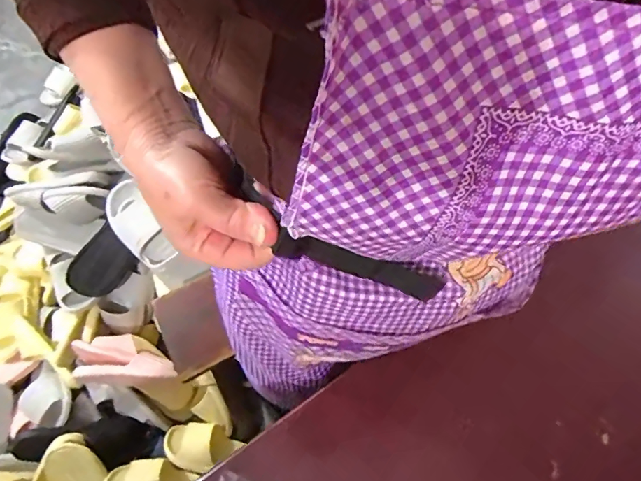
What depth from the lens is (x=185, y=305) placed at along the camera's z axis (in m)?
0.750

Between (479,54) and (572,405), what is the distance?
0.551 meters

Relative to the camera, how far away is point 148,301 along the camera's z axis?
109.3 cm

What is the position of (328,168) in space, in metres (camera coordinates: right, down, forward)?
(0.003, -0.027, 0.162)

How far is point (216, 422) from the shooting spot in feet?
3.530

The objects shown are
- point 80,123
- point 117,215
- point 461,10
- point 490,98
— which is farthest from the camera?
point 80,123

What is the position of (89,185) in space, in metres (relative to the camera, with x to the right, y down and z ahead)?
(-0.505, -0.120, 0.939)

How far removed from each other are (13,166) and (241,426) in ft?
3.651

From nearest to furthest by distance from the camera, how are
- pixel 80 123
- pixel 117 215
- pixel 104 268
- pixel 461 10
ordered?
pixel 461 10
pixel 117 215
pixel 104 268
pixel 80 123

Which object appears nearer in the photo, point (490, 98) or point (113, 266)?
point (490, 98)

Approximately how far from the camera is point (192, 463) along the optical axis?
1.022 meters

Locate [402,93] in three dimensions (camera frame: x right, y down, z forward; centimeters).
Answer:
(2.6, -4.7, 13.8)

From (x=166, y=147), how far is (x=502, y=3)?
20.6 cm

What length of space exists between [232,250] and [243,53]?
5.72 inches

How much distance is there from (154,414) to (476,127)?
45.36 inches

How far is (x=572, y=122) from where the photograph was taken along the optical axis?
147 mm

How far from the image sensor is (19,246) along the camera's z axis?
1.230 meters

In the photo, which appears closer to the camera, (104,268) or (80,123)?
(104,268)

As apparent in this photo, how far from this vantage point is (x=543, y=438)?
1.753 feet

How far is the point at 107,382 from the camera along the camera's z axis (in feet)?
3.520

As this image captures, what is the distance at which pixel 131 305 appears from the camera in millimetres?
1084

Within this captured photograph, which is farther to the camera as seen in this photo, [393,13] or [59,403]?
[59,403]

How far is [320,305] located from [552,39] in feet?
0.755
